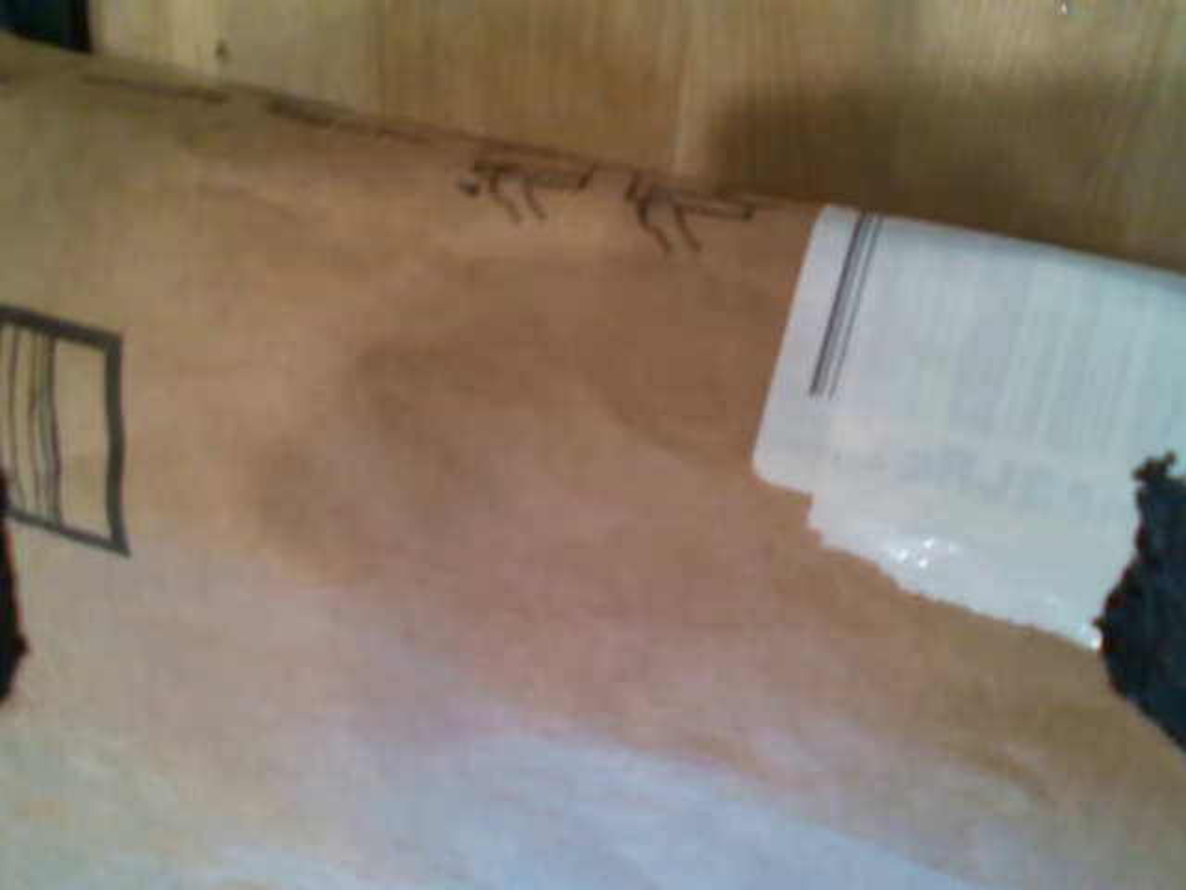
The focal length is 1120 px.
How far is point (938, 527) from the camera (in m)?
0.145
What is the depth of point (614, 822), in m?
0.176
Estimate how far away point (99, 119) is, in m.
0.170
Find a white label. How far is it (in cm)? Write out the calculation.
Position in the image: (983, 445)
Edges: (777, 365), (1140, 463)
Size in pixels = sqrt((1140 - 777)^2 + (463 - 365)^2) = 376 px
True size ≈ 4.5 cm
Depth = focal length * true size / size in pixels = 1120 * 4.5 / 376 = 13.4 cm
